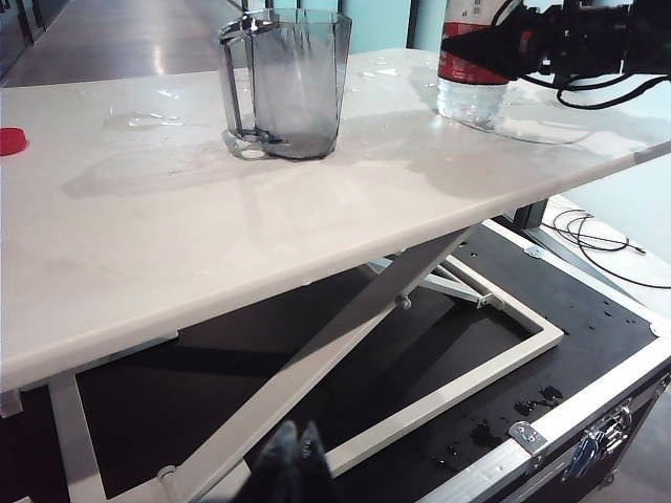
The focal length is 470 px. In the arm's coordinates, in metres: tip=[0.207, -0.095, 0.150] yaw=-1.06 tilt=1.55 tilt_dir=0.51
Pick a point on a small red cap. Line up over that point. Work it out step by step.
Small red cap: pixel (8, 139)
Going straight down, the gripper lands: below the picture
Offset right in the picture ~ -0.261 m
Offset up in the picture ~ 0.308 m
Picture right, in the arm's axes = (cos(yaw), sin(yaw)) = (cos(-1.06), sin(-1.06)) = (0.489, -0.872)
Picture up, in the arm's axes = (-sin(yaw), cos(yaw)) = (0.872, 0.489)
Move = offset right * picture right + offset up * picture up = -0.261 * (0.489, -0.872) + 0.308 * (0.872, 0.489) = (0.141, 0.378) m
Goal = tip + move = (0.207, -0.095) + (0.141, 0.378) = (0.348, 0.283) m
Length of the move = sqrt(0.141**2 + 0.378**2) = 0.403 m
Lined up before the move (within 0.02 m)? 0.403 >= 0.02, so no
